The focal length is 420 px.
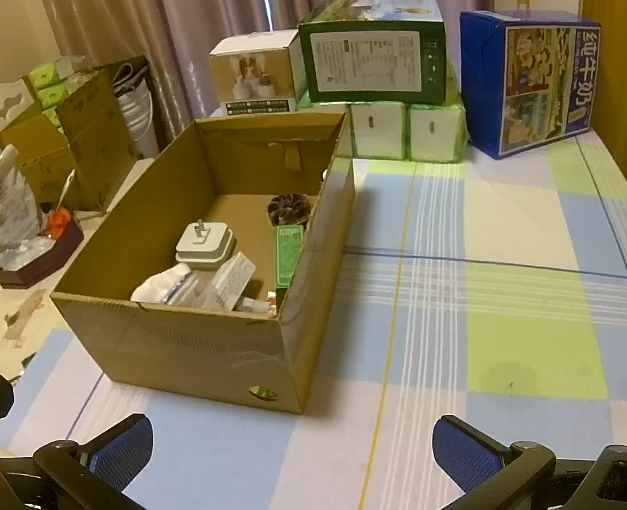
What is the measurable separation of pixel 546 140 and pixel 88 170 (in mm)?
1253

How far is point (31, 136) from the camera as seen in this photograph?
42.55 inches

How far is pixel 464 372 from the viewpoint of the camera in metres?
0.37

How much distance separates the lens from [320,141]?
54.5 centimetres

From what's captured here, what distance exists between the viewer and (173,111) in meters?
1.75

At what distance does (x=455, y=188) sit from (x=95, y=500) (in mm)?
605

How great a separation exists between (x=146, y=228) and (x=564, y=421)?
0.48 m

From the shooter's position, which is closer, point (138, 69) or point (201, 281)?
point (201, 281)

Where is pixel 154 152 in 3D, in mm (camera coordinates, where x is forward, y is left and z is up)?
(1771, 691, 468)

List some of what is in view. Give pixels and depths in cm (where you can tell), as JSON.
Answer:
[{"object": "white plug adapter", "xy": [205, 244], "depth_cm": 50.8}, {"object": "dark fluted cup", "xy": [289, 208], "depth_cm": 53.6}, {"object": "open cardboard box", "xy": [191, 343], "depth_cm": 31.5}, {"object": "green carton", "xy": [289, 254]}, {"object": "blue milk carton box", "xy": [530, 79], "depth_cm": 56.9}]

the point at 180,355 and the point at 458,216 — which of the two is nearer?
the point at 180,355

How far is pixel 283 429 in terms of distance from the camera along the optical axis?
13.72 inches

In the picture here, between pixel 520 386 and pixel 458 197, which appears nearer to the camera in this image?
pixel 520 386

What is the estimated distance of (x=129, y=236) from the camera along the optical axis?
438 millimetres

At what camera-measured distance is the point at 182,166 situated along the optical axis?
54.2 centimetres

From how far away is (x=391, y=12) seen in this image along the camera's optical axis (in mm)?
556

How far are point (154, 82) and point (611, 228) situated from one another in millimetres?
1731

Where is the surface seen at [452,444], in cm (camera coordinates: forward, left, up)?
(10.5, -3.9, -5.0)
